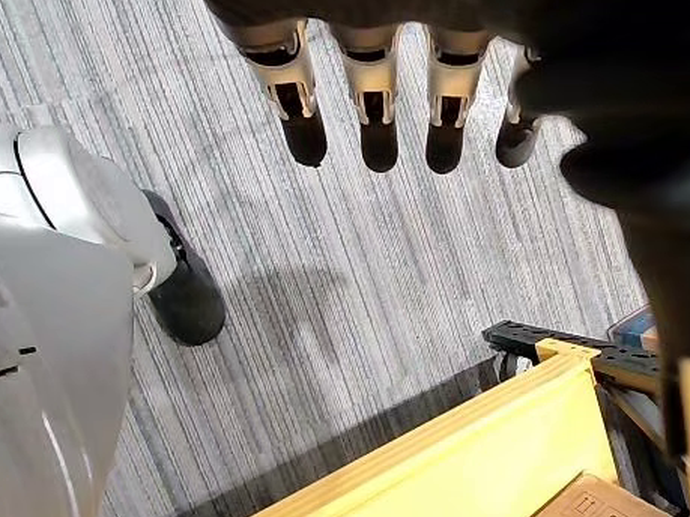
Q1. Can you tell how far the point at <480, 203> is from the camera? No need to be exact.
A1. 0.71 m

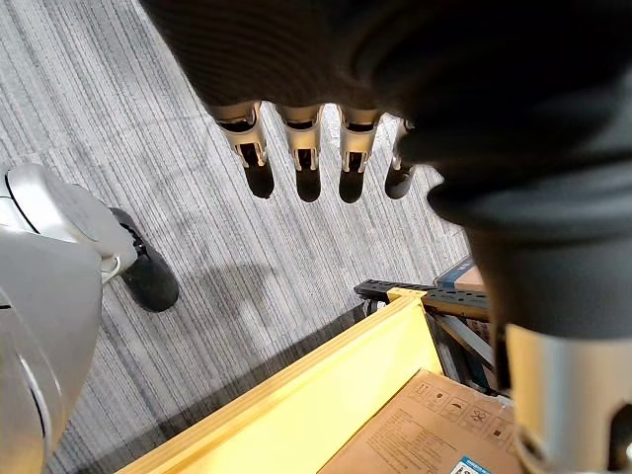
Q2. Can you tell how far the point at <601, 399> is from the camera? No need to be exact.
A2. 0.06 m

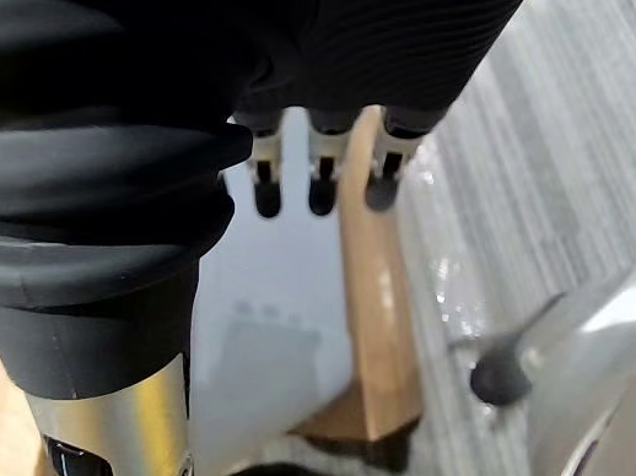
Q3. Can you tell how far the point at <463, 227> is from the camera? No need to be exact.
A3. 0.63 m

